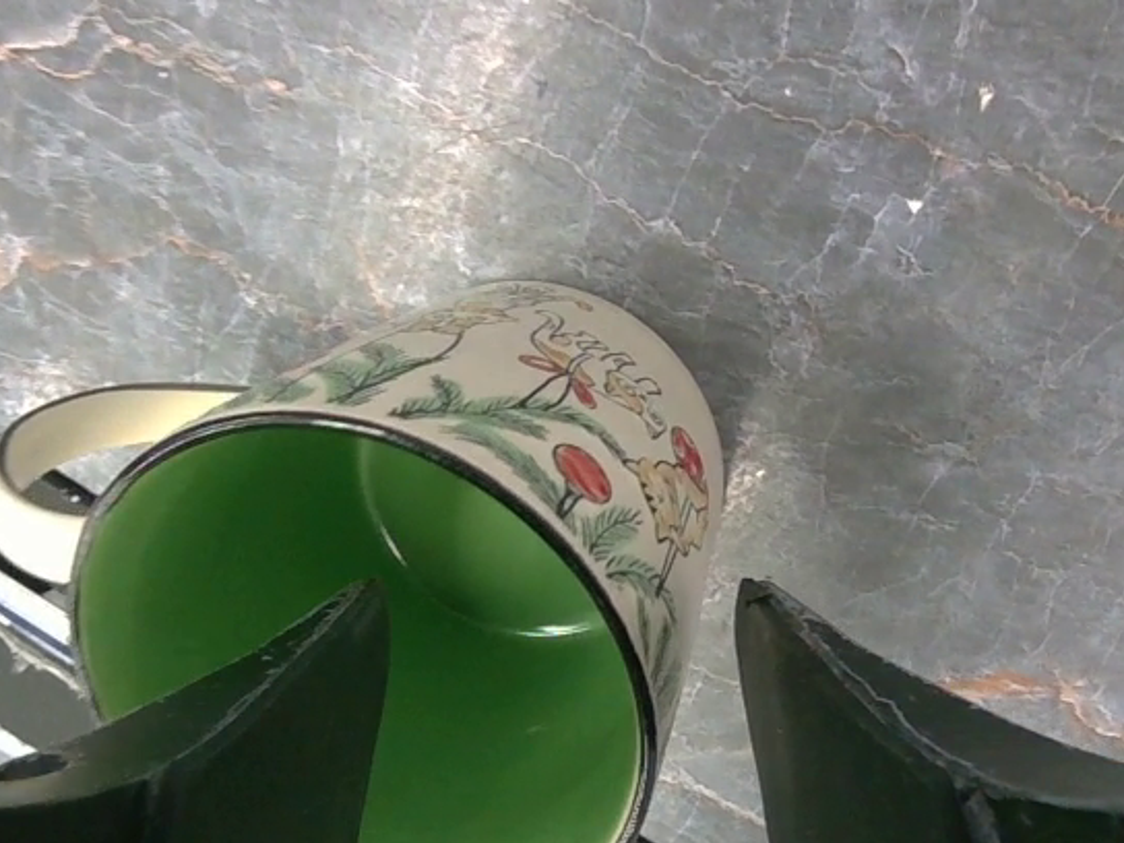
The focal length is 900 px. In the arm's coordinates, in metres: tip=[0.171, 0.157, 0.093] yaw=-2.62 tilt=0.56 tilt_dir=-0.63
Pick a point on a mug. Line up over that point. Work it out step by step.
Mug: pixel (474, 463)
Going straight down, the gripper lands at: (648, 440)
Error right in the image ≈ -0.007 m
Error up in the image ≈ 0.030 m, after correcting for the viewing angle (in raw pixels, the point is below the landing spot)
Image right, in the arm's axes = (cos(yaw), sin(yaw)) = (cos(-2.62), sin(-2.62)) = (-0.867, -0.498)
Image up, in the arm's axes = (-sin(yaw), cos(yaw)) = (0.498, -0.867)
Move = error right × image right + error up × image up = -0.007 × (-0.867, -0.498) + 0.030 × (0.498, -0.867) = (0.021, -0.023) m
Goal = tip + move = (0.171, 0.157) + (0.021, -0.023) = (0.192, 0.134) m
Length of the move = √(0.021² + (-0.023)²) = 0.031 m
Lined up already (within 0.02 m)? 0.031 ≥ 0.02, so no
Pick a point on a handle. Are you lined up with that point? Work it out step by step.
Handle: pixel (108, 418)
Going straight down, the gripper lands at: (648, 440)
Error right in the image ≈ -0.115 m
Error up in the image ≈ 0.013 m
Image right, in the arm's axes = (cos(yaw), sin(yaw)) = (cos(-2.62), sin(-2.62)) = (-0.867, -0.498)
Image up, in the arm's axes = (-sin(yaw), cos(yaw)) = (0.498, -0.867)
Move = error right × image right + error up × image up = -0.115 × (-0.867, -0.498) + 0.013 × (0.498, -0.867) = (0.106, 0.046) m
Goal = tip + move = (0.171, 0.157) + (0.106, 0.046) = (0.277, 0.203) m
Length of the move = √(0.106² + 0.046²) = 0.116 m
Lined up (within 0.02 m)? 0.116 ≥ 0.02, so no
